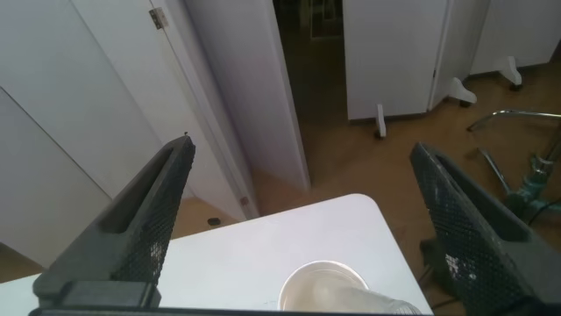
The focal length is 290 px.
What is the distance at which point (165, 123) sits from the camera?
1049mm

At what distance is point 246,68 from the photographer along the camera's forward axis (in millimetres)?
982

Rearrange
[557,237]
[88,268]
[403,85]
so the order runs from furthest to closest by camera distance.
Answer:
1. [403,85]
2. [557,237]
3. [88,268]

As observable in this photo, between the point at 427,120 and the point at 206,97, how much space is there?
1170 mm

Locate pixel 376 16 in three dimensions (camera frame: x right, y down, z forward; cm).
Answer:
(40.2, -59.4, 115.8)

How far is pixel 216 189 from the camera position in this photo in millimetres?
1190

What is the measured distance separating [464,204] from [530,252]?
0.065ft

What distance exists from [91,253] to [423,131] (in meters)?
1.571

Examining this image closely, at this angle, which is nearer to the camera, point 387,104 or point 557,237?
point 557,237

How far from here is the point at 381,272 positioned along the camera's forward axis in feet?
1.055

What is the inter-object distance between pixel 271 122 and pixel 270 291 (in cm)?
84.3

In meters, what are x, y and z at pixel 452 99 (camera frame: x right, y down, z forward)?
(0.946, -0.334, 1.531)

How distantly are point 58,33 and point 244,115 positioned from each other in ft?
2.199

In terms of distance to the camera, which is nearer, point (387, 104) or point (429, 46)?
point (429, 46)

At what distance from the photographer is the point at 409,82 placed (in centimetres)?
134.3

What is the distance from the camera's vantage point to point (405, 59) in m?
1.271

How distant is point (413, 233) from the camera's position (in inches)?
42.39

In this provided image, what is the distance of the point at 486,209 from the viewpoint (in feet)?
0.288

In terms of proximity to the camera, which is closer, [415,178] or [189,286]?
[189,286]

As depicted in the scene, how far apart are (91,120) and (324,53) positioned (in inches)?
65.78

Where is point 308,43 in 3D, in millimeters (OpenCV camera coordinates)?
(246, -972, 2345)

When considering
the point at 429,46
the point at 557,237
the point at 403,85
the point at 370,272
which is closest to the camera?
the point at 370,272

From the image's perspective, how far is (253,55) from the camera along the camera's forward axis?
926 mm
